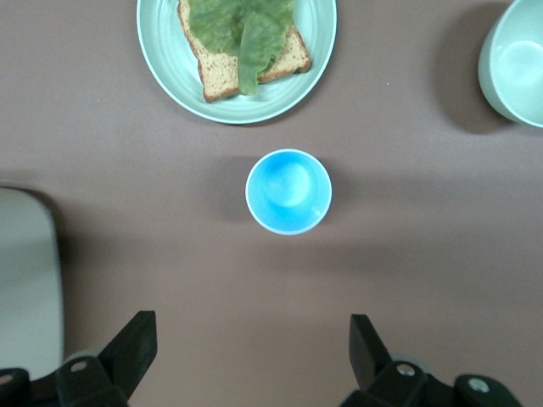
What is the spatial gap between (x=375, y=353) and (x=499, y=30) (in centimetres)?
32.7

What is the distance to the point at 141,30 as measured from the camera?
0.327 metres

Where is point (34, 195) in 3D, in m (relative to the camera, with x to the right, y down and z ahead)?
(-0.281, -0.014, 0.382)

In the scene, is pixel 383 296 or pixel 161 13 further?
pixel 383 296

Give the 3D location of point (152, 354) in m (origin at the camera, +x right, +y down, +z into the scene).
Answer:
(-0.055, 0.067, 0.147)

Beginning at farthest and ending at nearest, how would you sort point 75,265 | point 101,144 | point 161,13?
1. point 75,265
2. point 101,144
3. point 161,13

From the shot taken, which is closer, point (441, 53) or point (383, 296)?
point (441, 53)

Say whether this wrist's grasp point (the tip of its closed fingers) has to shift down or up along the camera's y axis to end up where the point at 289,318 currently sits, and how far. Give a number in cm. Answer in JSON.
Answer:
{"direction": "down", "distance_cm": 7.5}

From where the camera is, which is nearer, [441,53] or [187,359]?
[441,53]

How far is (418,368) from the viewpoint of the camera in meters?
0.104

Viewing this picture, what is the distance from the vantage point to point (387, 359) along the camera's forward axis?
0.376 feet

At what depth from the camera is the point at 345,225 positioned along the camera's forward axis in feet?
1.261

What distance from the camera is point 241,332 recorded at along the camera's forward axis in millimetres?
407

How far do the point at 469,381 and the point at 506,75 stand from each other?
371 millimetres

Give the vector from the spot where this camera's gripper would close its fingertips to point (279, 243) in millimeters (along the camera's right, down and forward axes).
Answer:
(17, -19, 225)

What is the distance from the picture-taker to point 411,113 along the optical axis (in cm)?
36.3

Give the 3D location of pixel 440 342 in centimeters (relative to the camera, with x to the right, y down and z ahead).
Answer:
(20.8, 17.0, 40.7)

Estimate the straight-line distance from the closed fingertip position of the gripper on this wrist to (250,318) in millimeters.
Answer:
252

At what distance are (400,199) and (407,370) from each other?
11.87 inches

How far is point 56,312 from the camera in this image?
0.377 meters

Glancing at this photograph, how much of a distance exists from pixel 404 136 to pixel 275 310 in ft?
0.835

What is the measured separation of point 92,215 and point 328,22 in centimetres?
33.8

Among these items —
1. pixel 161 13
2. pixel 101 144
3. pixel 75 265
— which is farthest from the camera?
pixel 75 265

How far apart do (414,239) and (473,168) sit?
104mm

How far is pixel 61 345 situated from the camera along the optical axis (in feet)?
1.289

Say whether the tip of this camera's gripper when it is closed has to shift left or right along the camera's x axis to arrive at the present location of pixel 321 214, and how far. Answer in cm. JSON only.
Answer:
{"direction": "right", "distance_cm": 5.5}

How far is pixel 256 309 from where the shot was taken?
402 millimetres
